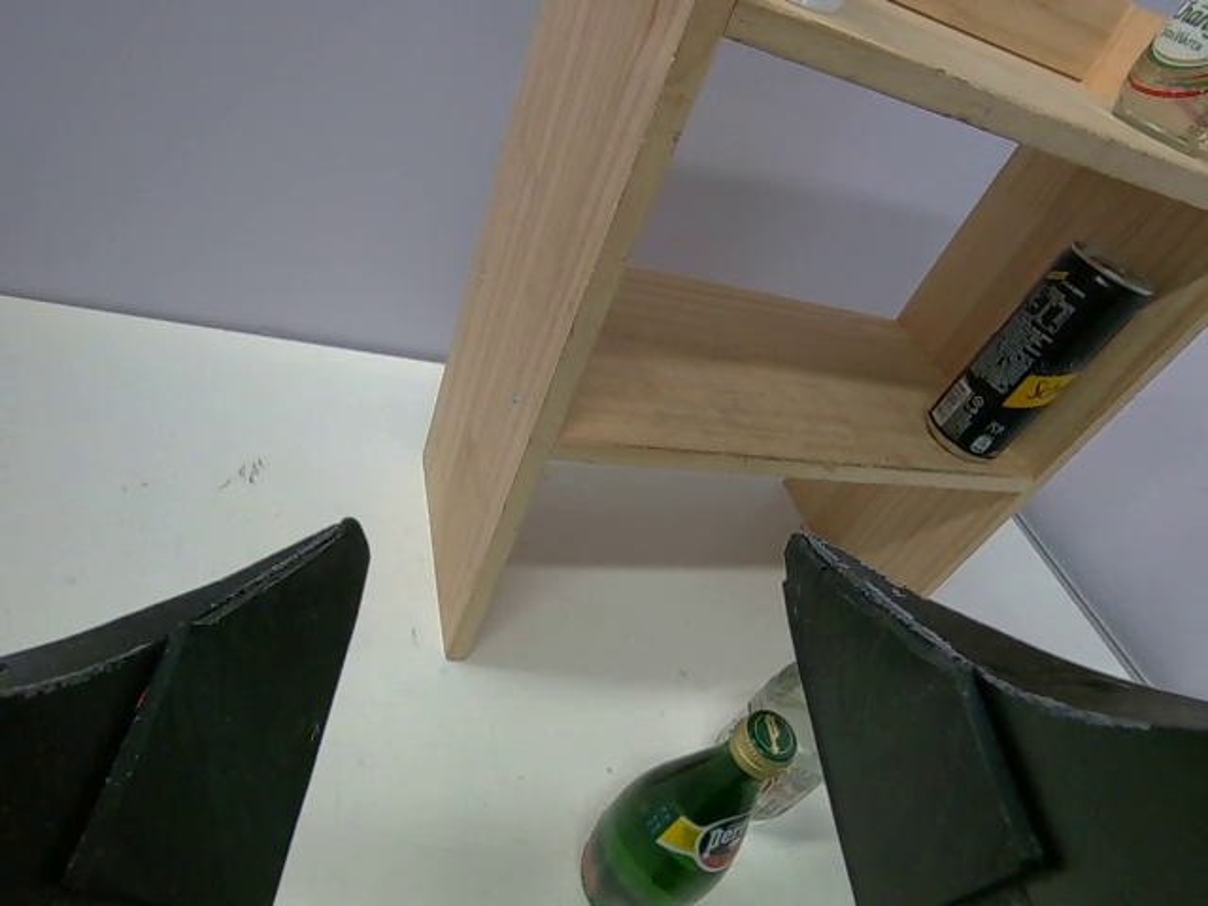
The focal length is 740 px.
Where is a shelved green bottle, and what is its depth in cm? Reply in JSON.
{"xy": [661, 848], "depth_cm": 36.8}
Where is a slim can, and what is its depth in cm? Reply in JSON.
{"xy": [1088, 293], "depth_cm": 43.6}
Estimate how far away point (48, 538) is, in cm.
47.2
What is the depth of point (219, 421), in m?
0.589
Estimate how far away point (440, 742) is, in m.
0.466
